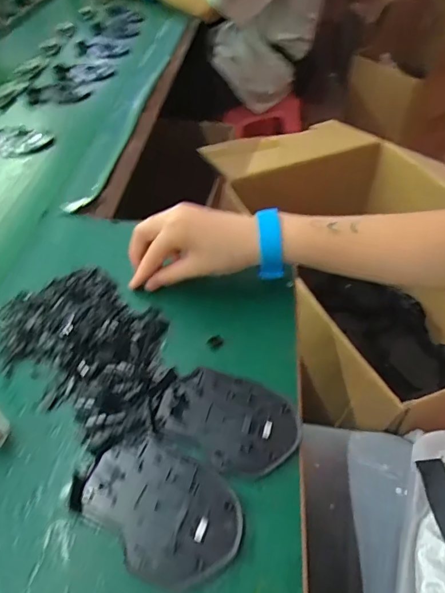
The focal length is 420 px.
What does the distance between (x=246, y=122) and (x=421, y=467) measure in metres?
1.246

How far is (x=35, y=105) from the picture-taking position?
0.718 m

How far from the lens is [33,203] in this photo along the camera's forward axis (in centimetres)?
53.1

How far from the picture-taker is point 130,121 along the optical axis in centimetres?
68.2

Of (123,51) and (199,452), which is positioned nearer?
(199,452)

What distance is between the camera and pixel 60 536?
0.286 m

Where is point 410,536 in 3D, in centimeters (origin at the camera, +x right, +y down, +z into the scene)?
(16.2, 20.6, 37.0)

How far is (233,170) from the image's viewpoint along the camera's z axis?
0.904 meters

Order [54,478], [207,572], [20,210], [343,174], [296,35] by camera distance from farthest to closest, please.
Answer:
[296,35]
[343,174]
[20,210]
[54,478]
[207,572]

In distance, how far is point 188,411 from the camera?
1.113 feet

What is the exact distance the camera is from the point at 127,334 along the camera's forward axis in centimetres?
37.4

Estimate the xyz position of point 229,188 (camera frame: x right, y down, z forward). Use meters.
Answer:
(0.012, -0.199, 0.765)

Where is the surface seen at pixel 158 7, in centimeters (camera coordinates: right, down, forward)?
(-18.1, -81.3, 113.9)

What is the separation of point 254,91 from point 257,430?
121.4 centimetres

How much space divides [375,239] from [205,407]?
0.694 ft

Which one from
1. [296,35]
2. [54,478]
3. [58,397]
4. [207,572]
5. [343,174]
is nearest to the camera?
[207,572]

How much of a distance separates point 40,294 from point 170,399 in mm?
171

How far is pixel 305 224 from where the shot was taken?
0.386 metres

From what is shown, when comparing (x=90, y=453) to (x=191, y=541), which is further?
(x=90, y=453)

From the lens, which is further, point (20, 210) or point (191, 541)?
point (20, 210)

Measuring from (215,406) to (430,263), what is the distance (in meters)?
0.236

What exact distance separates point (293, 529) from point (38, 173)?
1.742ft

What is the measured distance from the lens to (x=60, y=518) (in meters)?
0.292
